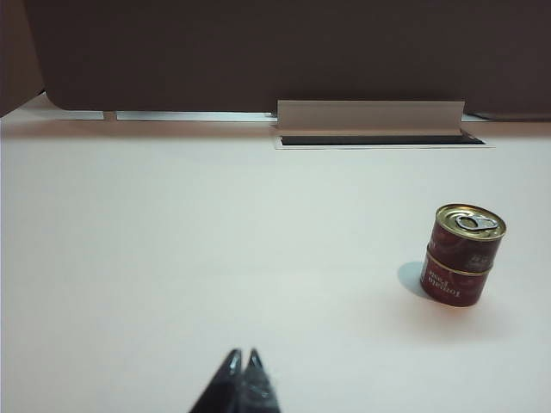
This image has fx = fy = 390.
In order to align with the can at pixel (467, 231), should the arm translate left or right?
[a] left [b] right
b
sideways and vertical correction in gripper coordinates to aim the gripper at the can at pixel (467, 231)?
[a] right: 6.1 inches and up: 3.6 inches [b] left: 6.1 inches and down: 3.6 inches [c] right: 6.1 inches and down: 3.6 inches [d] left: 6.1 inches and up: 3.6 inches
c
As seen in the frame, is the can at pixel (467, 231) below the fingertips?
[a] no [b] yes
a
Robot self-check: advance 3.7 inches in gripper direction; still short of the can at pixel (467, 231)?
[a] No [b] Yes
b
